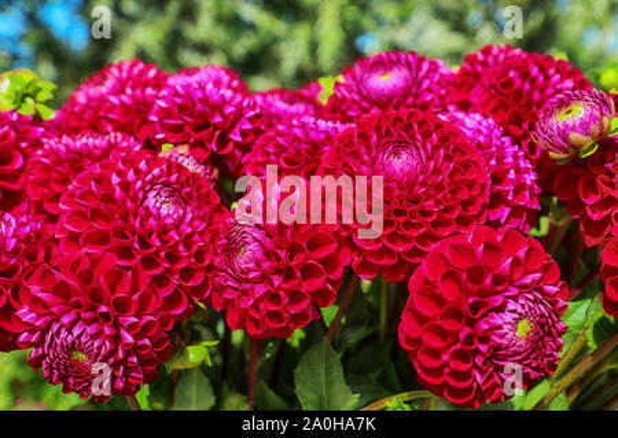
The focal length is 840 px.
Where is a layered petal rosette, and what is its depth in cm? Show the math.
Position in the image: (484, 316)
Opposite edges: (447, 398), (522, 235)
Size in the image = sqrt((522 - 447)^2 + (398 - 235)^2) = 179 px
Actual size: about 8.0 cm
Distance = focal length * actual size / size in the image = 840 * 8.0 / 179 = 37.5 cm
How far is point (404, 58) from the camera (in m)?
0.509
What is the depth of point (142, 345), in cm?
38.7
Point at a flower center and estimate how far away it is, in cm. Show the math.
Position in the image: (243, 251)
Opposite edges: (243, 225), (245, 279)
Size in the image = sqrt((245 - 243)^2 + (279 - 225)^2) = 54 px
Actual size: about 2.5 cm
Distance = focal length * actual size / size in the image = 840 * 2.5 / 54 = 38.9 cm
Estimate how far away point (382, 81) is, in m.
0.493
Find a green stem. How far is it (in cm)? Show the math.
Position in the image: (400, 397)
Opposite edges: (361, 409), (429, 392)
Size in the image = sqrt((429 - 361)^2 + (409 - 392)^2) = 70 px
Actual size: about 3.5 cm
Distance = focal length * actual size / size in the image = 840 * 3.5 / 70 = 42.0 cm
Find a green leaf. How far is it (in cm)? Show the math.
Position in the image: (323, 381)
Opposite edges: (309, 349), (335, 409)
Size in the image = sqrt((335 - 309)^2 + (409 - 349)^2) = 65 px
Actual size: about 3.4 cm
Distance = focal length * actual size / size in the image = 840 * 3.4 / 65 = 43.9 cm
